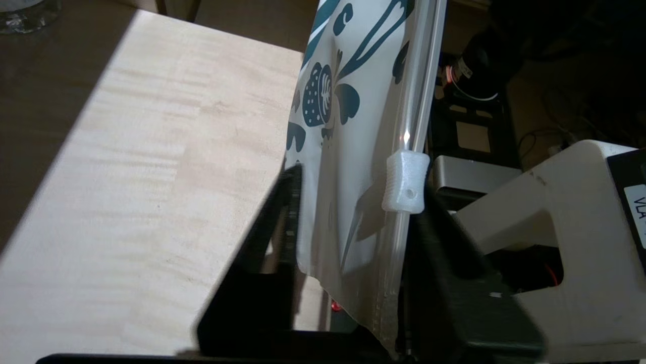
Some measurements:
**Question:** Tell me the distance between the camera and the point at (540, 112). No need to be exact.
**Answer:** Roughly 156 cm.

**Question:** Tell me the distance between the camera and the point at (411, 176). No need to be exact.
**Answer:** Roughly 8 cm.

**Question:** Tell me the distance between the camera and the point at (234, 70). No need to be exact.
**Answer:** Roughly 29 cm.

**Question:** Tell me the distance between the camera and the point at (187, 172). No need to be exact.
**Answer:** Roughly 24 cm.

**Question:** Tell me the distance between the camera and the point at (91, 260). No need to be exact.
**Answer:** Roughly 20 cm.

**Question:** Tell me the distance between the camera and the point at (439, 154). No need to be exact.
**Answer:** Roughly 49 cm.

